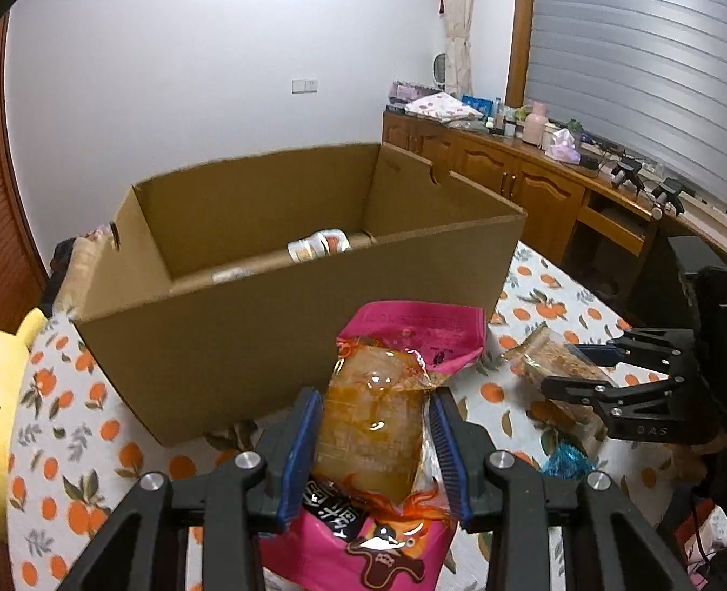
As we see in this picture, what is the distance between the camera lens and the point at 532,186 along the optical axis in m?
1.298

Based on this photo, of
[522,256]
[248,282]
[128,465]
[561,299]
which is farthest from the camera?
[522,256]

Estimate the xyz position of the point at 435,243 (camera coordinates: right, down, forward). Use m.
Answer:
(0.043, -0.032, 0.197)

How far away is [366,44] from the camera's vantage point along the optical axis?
174.0 centimetres

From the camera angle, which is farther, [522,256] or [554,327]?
[522,256]

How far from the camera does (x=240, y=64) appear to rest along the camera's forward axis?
1489 millimetres

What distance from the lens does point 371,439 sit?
0.096 meters

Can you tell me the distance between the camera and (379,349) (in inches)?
4.77

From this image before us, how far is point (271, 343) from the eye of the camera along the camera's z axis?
0.182 metres

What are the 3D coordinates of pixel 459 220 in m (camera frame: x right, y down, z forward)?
(0.089, -0.071, 0.298)

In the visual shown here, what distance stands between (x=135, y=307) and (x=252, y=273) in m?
0.060

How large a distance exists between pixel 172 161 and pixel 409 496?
2.109 metres

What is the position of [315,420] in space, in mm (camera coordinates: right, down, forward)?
(-15, 40, 100)

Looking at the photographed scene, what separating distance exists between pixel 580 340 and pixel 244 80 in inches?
80.63

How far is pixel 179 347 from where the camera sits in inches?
6.00

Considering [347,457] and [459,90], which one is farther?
[459,90]

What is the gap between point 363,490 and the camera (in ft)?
0.291

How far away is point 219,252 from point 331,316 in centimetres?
23.9

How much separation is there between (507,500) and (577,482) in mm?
24

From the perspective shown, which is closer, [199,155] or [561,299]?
[561,299]

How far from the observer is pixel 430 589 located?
7.0cm

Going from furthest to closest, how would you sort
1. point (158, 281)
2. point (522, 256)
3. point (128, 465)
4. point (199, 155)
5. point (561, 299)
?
1. point (199, 155)
2. point (522, 256)
3. point (561, 299)
4. point (158, 281)
5. point (128, 465)

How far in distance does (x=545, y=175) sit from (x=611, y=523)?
1496 millimetres
